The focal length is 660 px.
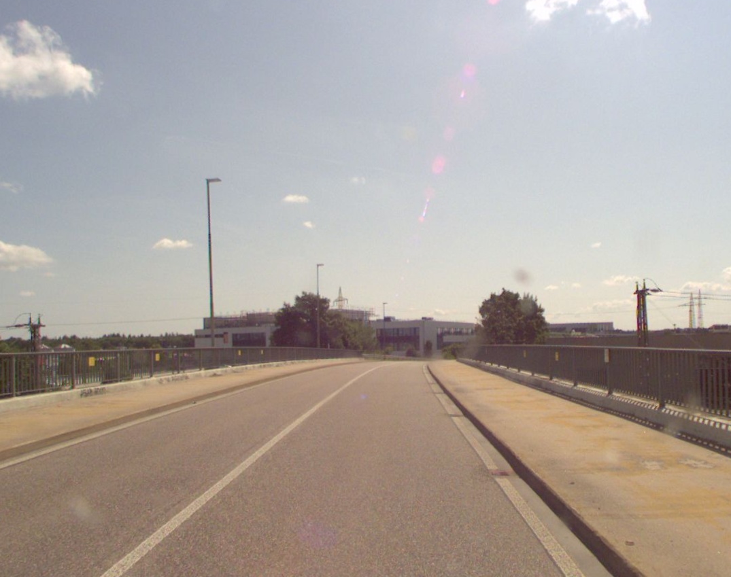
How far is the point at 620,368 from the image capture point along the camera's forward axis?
11775 mm

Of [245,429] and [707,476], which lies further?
[245,429]

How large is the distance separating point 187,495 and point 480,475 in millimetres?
3110

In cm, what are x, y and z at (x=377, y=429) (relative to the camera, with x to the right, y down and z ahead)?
(21, 234, 1095)

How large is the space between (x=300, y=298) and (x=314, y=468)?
2790 inches

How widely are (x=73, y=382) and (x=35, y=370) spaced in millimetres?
1665

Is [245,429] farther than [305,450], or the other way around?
[245,429]

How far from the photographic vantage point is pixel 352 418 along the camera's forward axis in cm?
1250

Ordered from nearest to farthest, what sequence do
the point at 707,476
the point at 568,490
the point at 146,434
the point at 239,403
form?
1. the point at 568,490
2. the point at 707,476
3. the point at 146,434
4. the point at 239,403

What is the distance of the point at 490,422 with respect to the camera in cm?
1051

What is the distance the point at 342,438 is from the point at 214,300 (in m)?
20.2

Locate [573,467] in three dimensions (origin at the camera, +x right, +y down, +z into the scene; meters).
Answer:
(2.20, 1.87, 6.79)

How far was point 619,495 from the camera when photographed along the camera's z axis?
5.43 m

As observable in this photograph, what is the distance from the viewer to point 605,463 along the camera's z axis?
6.97 metres

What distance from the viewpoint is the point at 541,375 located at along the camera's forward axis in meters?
19.0

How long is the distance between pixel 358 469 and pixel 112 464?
120 inches

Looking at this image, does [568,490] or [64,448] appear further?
[64,448]

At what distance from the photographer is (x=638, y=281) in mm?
45404

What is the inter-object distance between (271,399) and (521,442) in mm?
9862

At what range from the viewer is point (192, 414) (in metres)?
13.7

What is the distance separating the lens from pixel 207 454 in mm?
8783

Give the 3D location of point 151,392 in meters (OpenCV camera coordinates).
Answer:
(-5.74, 2.79, 17.79)

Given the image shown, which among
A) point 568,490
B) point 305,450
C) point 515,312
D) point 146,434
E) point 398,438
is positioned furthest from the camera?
point 515,312
